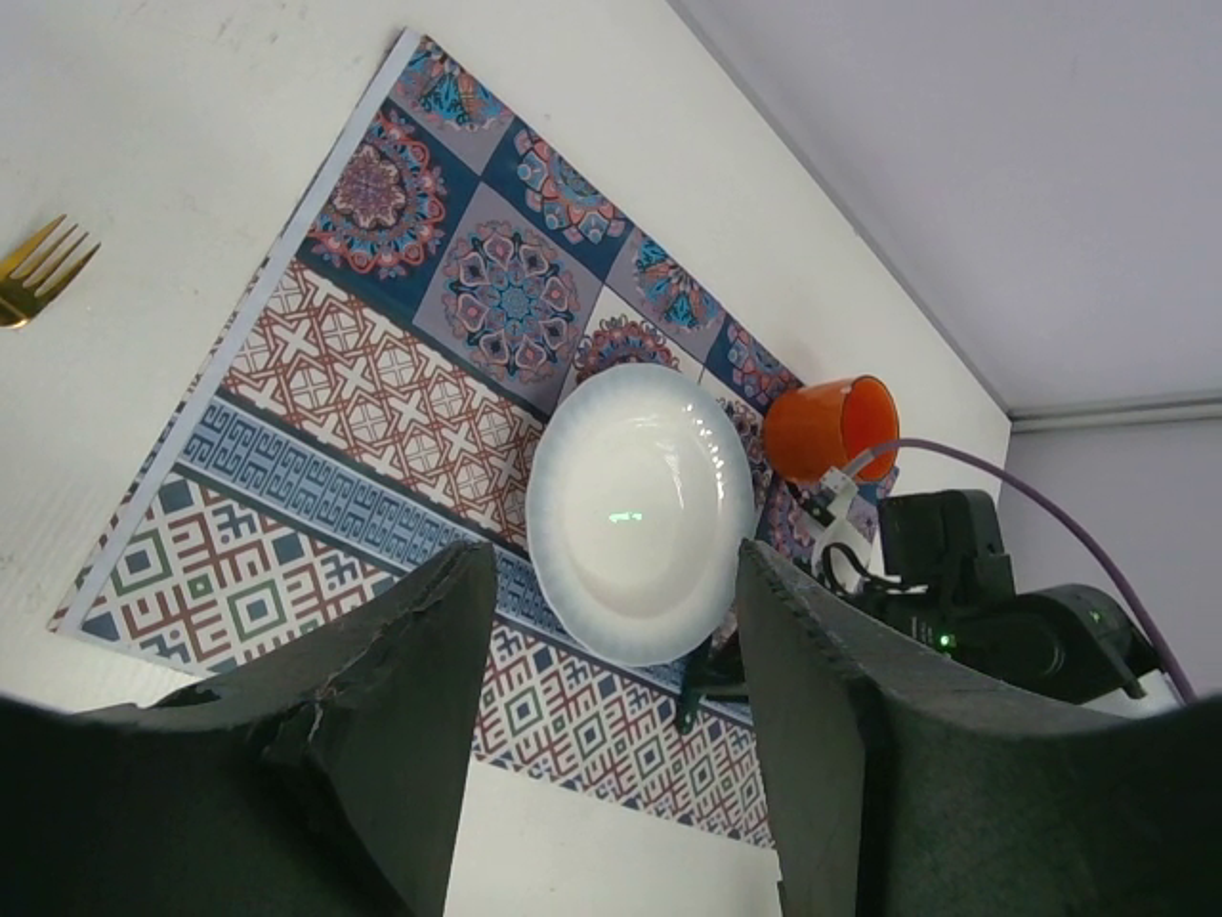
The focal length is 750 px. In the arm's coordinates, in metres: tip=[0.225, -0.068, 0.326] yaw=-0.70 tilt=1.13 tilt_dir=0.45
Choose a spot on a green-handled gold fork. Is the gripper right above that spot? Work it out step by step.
Green-handled gold fork: at (31, 277)
Where the gripper would land: (222, 542)
Offset right in the picture ≈ -0.088 m
Offset up in the picture ≈ 0.121 m
Picture right, in the arm's axes = (cos(yaw), sin(yaw)) = (cos(-0.70), sin(-0.70)) = (0.765, -0.644)
Picture up, in the arm's axes = (-sin(yaw), cos(yaw)) = (0.644, 0.765)
Move = offset right × picture right + offset up × picture up = -0.088 × (0.765, -0.644) + 0.121 × (0.644, 0.765) = (0.011, 0.149) m
Target = tip + move = (0.225, -0.068) + (0.011, 0.149) = (0.236, 0.081) m
Length of the move = √(0.011² + 0.149²) = 0.149 m
Lined up (within 0.02 m)? 0.149 ≥ 0.02, so no
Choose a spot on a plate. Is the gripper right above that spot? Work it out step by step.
Plate: at (638, 491)
Where the gripper would land: (222, 542)
Offset right in the picture ≈ 0.276 m
Offset up in the picture ≈ 0.037 m
Picture right, in the arm's axes = (cos(yaw), sin(yaw)) = (cos(-0.70), sin(-0.70)) = (0.765, -0.644)
Picture up, in the arm's axes = (-sin(yaw), cos(yaw)) = (0.644, 0.765)
Move = offset right × picture right + offset up × picture up = 0.276 × (0.765, -0.644) + 0.037 × (0.644, 0.765) = (0.235, -0.149) m
Target = tip + move = (0.225, -0.068) + (0.235, -0.149) = (0.460, -0.217) m
Length of the move = √(0.235² + (-0.149)²) = 0.278 m
Lined up (within 0.02 m)? 0.278 ≥ 0.02, so no
